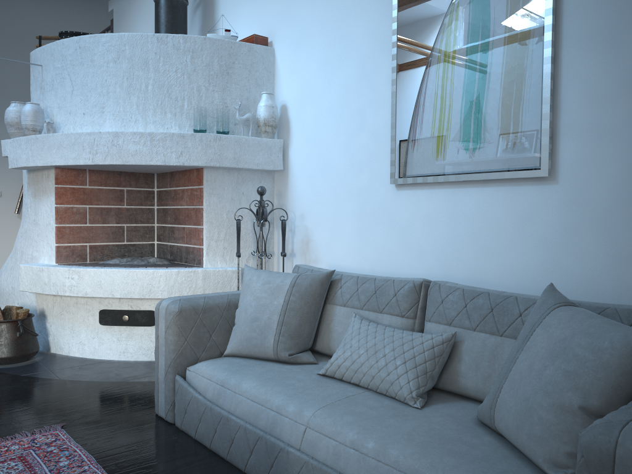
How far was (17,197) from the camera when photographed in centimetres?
735

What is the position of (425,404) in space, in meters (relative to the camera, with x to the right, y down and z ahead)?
(0.40, 0.62, 2.02)

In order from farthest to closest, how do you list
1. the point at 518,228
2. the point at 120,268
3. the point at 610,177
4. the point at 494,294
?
1. the point at 120,268
2. the point at 518,228
3. the point at 610,177
4. the point at 494,294

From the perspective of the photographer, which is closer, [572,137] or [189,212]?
[572,137]

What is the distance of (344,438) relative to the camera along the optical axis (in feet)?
6.00

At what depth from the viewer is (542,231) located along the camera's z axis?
2.56 metres

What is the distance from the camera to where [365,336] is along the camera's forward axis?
2.28m

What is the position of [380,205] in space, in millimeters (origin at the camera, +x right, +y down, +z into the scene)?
(394, -194, 3346)

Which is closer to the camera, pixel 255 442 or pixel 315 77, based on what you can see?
pixel 255 442

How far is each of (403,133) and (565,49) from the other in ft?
3.14

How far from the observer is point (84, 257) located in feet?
13.6

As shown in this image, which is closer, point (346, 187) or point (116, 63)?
point (346, 187)

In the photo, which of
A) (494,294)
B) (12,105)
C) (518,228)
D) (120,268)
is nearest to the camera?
(494,294)

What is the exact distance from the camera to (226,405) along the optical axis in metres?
2.34

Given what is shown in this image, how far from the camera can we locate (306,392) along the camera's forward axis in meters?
2.17

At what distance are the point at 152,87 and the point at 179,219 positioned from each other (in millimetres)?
980

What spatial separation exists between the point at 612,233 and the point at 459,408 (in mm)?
1034

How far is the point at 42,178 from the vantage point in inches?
163

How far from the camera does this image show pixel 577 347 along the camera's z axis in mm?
1523

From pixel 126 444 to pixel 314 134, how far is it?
7.53ft

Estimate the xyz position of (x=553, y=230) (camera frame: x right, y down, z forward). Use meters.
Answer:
(1.09, -0.03, 2.52)

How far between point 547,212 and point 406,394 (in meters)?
1.14

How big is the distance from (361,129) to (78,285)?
2215 mm
